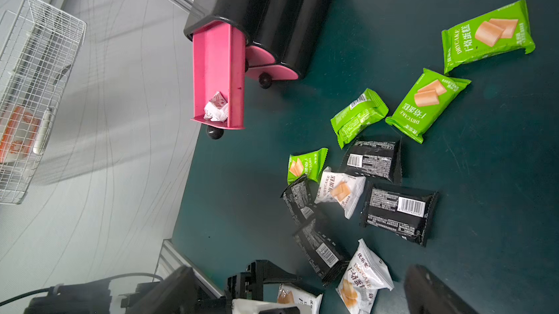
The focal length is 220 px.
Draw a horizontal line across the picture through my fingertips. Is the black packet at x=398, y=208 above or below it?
above

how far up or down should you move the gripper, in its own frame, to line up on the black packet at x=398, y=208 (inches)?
down: 3.0 inches

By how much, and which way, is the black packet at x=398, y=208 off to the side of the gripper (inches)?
right: 4.6 inches

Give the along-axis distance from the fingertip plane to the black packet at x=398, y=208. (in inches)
5.6 inches

